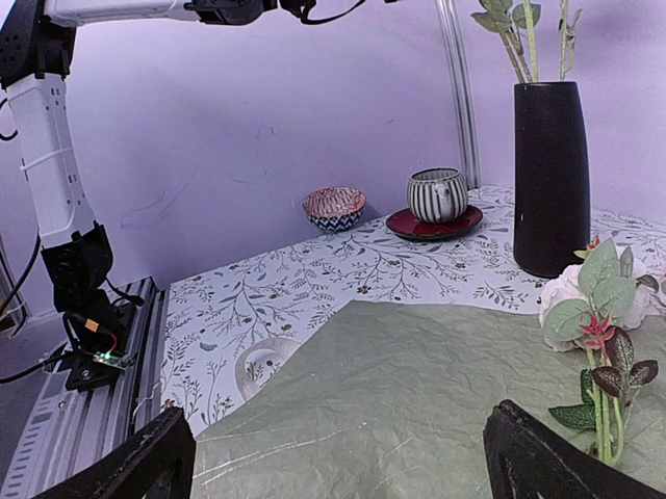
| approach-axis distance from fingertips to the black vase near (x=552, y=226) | 24 cm. |
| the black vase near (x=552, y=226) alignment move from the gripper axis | 23 cm to the right, then 3 cm down. |
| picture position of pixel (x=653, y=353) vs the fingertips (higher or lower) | Higher. |
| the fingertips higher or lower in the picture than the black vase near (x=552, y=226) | Lower. |
